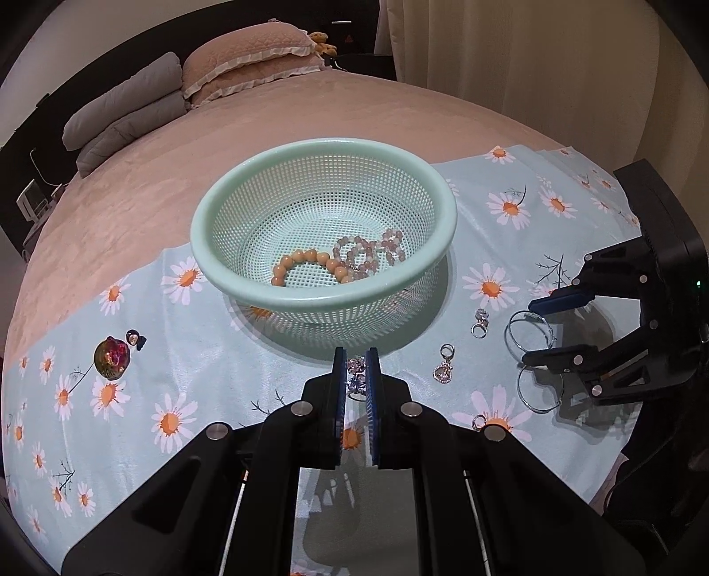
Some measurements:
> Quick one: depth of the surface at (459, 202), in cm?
29.8 cm
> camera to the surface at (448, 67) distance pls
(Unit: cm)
101.0 cm
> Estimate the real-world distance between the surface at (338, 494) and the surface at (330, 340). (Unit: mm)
117 mm
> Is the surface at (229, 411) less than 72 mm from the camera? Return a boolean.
False
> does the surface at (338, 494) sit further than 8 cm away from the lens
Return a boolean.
True
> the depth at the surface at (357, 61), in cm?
120.4 cm
